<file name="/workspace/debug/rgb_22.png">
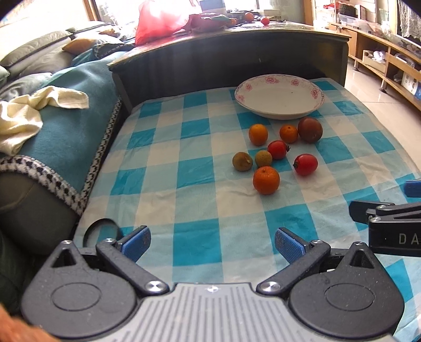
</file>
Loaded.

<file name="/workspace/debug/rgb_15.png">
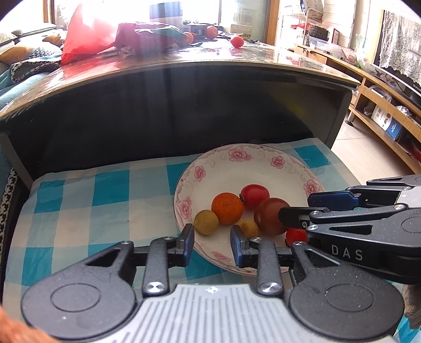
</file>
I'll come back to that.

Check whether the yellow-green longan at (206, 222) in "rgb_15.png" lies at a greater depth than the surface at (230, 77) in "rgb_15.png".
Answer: no
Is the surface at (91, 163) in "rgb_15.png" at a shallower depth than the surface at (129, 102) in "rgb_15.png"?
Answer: no
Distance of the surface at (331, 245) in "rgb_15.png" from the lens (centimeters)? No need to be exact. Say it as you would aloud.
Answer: nine centimetres
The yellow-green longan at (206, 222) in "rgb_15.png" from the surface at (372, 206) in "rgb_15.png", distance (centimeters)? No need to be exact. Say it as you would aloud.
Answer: sixteen centimetres
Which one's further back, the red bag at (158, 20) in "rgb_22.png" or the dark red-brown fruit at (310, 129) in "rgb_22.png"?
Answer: the red bag
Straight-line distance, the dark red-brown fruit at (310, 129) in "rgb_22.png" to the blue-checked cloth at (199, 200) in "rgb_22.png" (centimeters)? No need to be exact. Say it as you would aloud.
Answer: twenty centimetres
